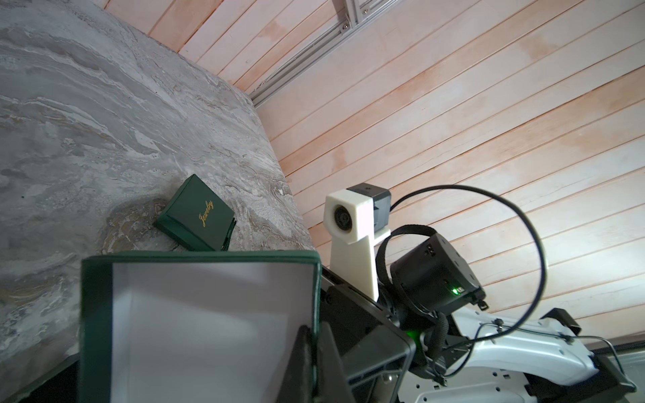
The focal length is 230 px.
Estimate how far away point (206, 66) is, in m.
0.54
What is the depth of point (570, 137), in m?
0.55
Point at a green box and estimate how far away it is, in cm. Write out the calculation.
Location: (196, 219)
Opposite edges: (172, 198), (230, 240)
Apparent span = √((230 - 172)² + (240 - 198)²) = 72 px
True span ≈ 9.5 cm
Depth = focal length · true span / apparent span = 230 · 9.5 / 72 = 30.3 cm
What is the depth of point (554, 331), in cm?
29.9
